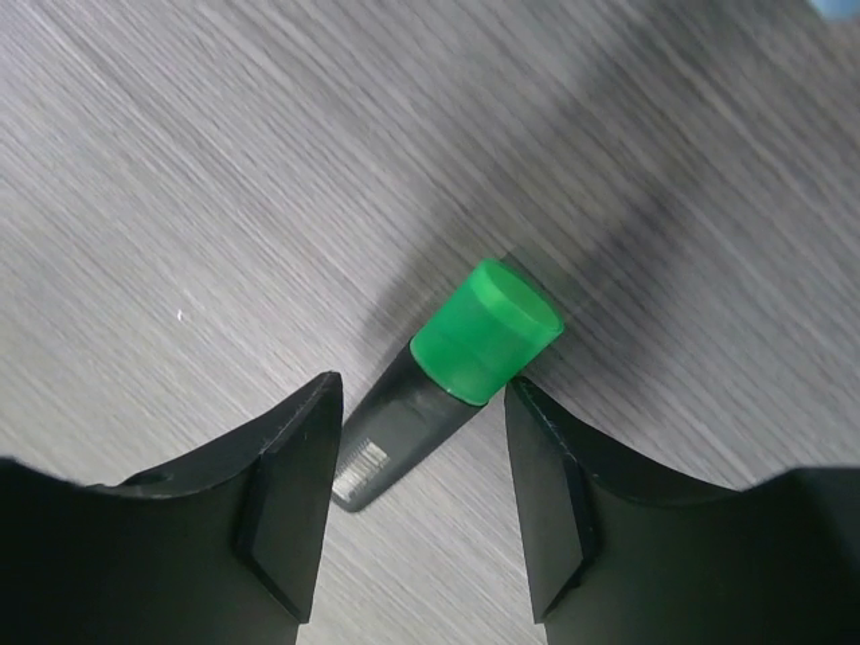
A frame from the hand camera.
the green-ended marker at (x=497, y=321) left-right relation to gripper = right
